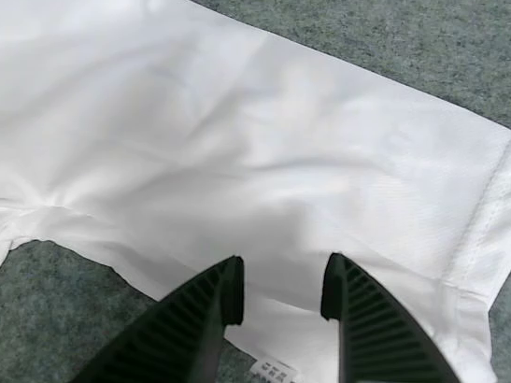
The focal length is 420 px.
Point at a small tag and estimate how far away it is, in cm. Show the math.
Location: (275, 372)
Edges: (258, 361), (289, 382)
Size in pixels = √((289 - 258)² + (382 - 361)²) = 37 px
Physical size ≈ 1.4 cm
Distance = focal length × physical size / size in pixels = 420 × 1.4 / 37 = 15.9 cm
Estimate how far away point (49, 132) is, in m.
0.202
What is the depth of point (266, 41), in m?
0.229
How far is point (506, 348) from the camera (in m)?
0.172
